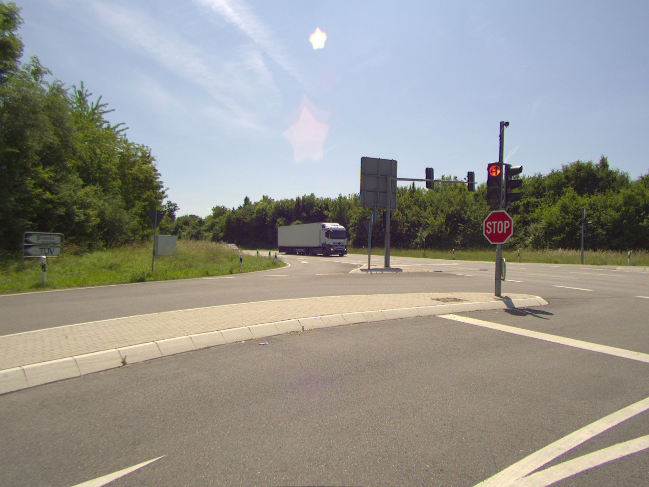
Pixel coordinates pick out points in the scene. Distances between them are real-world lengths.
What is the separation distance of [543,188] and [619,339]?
56.3 m

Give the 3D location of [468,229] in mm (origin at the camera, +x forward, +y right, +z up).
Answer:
(54344, 19426, 1753)

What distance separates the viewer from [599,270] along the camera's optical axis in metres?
21.8

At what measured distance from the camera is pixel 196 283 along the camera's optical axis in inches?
549

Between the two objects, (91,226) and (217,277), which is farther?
(91,226)

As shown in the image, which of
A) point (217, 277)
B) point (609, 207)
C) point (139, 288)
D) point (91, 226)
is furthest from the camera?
point (609, 207)

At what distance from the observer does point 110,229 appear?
71.2ft

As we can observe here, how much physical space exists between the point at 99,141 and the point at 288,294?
1899 centimetres

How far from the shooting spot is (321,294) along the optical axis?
10.1m

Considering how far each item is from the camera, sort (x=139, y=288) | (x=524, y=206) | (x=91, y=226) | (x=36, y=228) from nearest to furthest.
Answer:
(x=139, y=288), (x=36, y=228), (x=91, y=226), (x=524, y=206)

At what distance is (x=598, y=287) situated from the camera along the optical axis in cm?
1406

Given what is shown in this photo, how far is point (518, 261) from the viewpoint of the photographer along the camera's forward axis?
97.7ft

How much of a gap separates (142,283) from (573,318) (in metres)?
12.9

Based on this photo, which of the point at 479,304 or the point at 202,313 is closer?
the point at 202,313

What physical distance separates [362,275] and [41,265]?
39.1 ft

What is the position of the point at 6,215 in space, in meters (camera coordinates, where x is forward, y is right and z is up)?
(15.47, -12.47, 1.07)

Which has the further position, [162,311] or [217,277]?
[217,277]

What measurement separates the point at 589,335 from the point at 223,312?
646cm

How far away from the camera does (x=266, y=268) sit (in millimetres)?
22258

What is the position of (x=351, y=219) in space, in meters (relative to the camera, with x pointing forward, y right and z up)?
(67.06, 4.52, 3.81)

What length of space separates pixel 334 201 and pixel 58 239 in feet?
188

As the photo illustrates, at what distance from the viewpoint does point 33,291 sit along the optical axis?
37.2 feet

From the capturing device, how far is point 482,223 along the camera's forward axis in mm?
11428
